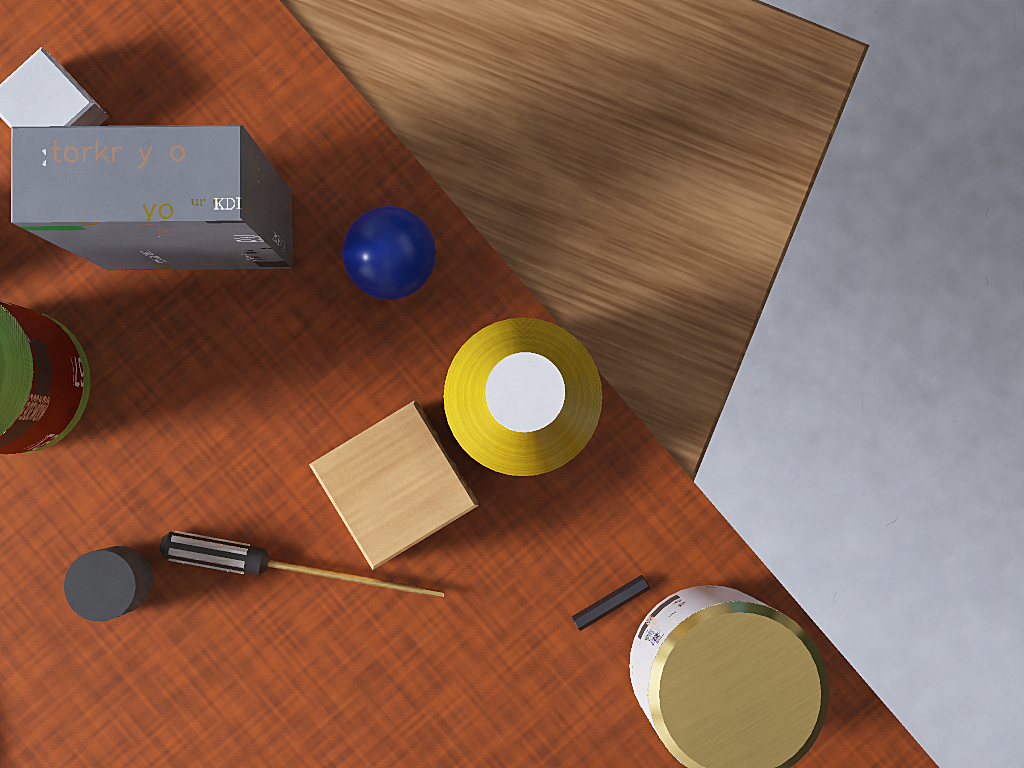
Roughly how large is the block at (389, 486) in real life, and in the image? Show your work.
True span ≈ 5.4 cm
Endpoints: (341, 516), (447, 452)
Span in the image = √((447 − 341)² + (516 − 452)²) = 124 px
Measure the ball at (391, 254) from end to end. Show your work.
True span ≈ 4.2 cm
Endpoints: (356, 219), (422, 285)
Span in the image = √((422 − 356)² + (285 − 219)²) = 93 px
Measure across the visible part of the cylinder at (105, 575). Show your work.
True span ≈ 3.0 cm
Endpoints: (97, 550), (119, 615)
Span in the image = √((119 − 97)² + (615 − 550)²) = 69 px
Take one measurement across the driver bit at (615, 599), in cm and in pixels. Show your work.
True span ≈ 3.8 cm
Endpoints: (576, 623), (646, 581)
Span in the image = √((646 − 576)² + (623 − 581)²) = 82 px
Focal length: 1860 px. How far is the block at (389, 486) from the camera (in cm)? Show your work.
Depth = focal length × true span ÷ span in the image = 1860 × 5.4 ÷ 124 = 81.0 cm
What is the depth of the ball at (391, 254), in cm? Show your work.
Depth = focal length × true span ÷ span in the image = 1860 × 4.2 ÷ 93 = 84.0 cm
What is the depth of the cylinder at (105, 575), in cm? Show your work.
Depth = focal length × true span ÷ span in the image = 1860 × 3.0 ÷ 69 = 80.9 cm
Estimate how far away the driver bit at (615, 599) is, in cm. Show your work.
Depth = focal length × true span ÷ span in the image = 1860 × 3.8 ÷ 82 = 86.2 cm
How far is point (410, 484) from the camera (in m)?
0.812
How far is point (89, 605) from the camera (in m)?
0.820
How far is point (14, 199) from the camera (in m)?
0.694
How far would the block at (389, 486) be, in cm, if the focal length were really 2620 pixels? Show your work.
Depth = focal length × true span ÷ span in the image = 2620 × 5.4 ÷ 124 = 114.1 cm
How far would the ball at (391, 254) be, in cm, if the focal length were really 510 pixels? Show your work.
Depth = focal length × true span ÷ span in the image = 510 × 4.2 ÷ 93 = 23.0 cm
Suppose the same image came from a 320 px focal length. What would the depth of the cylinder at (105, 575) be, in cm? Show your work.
Depth = focal length × true span ÷ span in the image = 320 × 3.0 ÷ 69 = 13.9 cm
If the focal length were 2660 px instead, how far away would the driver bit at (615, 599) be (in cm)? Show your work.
Depth = focal length × true span ÷ span in the image = 2660 × 3.8 ÷ 82 = 123.3 cm
